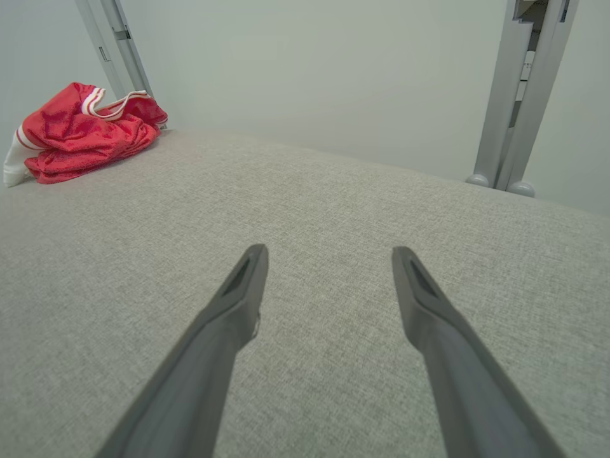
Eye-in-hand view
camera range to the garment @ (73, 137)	0.36m
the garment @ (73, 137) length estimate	0.19m
